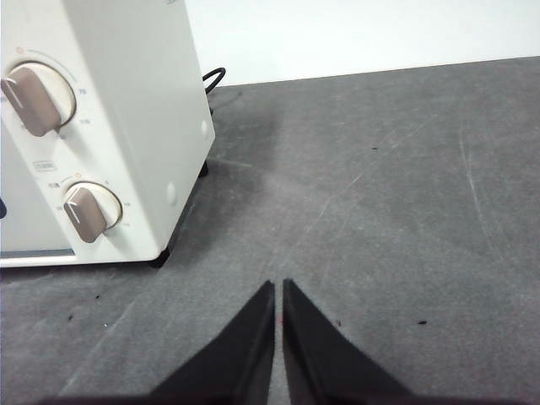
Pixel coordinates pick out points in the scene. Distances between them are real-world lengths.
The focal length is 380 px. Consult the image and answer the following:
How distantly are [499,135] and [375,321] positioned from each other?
30.4cm

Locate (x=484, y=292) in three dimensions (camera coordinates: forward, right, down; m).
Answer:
(0.254, 0.138, 0.061)

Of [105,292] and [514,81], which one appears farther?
[514,81]

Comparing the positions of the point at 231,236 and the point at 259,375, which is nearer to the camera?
the point at 259,375

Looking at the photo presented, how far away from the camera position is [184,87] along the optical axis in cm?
34.4

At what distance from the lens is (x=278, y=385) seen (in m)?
0.218

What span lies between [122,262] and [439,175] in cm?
30.6

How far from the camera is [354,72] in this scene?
66.3 cm

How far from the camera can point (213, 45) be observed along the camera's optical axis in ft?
2.136

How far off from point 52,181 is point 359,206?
243 millimetres

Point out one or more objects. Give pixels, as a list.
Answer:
- black power cord (213,80)

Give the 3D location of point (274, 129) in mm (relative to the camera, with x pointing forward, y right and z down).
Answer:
(518, -3, -98)

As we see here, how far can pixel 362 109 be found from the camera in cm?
53.9

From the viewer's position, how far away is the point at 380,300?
25.9 cm

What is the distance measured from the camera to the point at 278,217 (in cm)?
35.1

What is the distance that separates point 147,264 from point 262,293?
0.232 metres

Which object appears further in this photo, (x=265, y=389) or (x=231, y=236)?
(x=231, y=236)

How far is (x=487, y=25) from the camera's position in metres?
0.609
